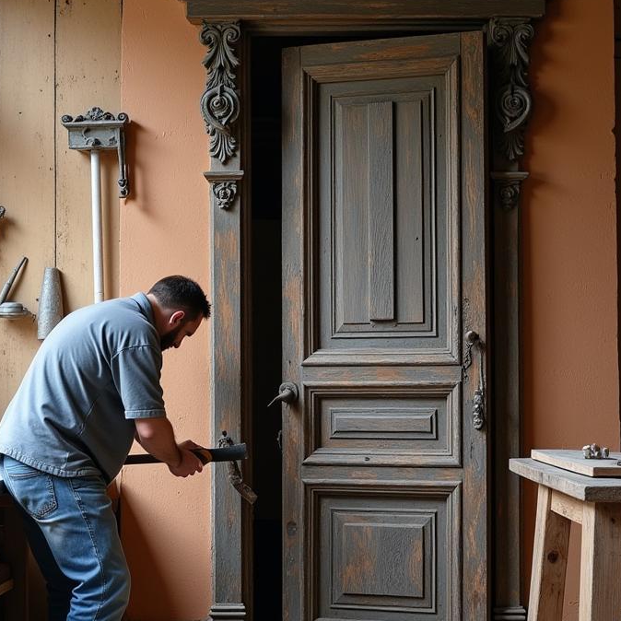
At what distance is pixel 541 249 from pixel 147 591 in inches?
84.9

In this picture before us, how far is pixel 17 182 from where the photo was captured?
15.0 ft

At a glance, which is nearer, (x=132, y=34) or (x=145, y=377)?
(x=145, y=377)

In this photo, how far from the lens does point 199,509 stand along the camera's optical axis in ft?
14.4

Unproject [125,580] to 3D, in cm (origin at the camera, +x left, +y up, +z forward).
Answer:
(62, -91, 355)

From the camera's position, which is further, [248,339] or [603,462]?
[248,339]

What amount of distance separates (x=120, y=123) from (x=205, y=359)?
1037mm

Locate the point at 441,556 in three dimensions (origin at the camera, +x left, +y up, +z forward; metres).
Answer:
(-0.54, -1.01, 4.35)

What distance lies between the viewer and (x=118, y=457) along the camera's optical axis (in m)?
3.65

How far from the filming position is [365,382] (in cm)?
439

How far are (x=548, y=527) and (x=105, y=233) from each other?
7.30ft

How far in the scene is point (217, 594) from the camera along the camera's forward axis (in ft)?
14.3

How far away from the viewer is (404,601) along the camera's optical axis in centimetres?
437

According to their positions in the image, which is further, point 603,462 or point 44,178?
point 44,178

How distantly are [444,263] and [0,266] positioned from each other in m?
1.88

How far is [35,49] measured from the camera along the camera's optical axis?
15.1ft

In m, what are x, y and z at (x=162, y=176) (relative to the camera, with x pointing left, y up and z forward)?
(0.62, 0.56, 4.49)

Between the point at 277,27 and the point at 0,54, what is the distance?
1.20m

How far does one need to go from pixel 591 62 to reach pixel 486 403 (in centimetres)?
146

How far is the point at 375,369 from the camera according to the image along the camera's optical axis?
439 centimetres

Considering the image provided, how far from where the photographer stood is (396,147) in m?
4.47
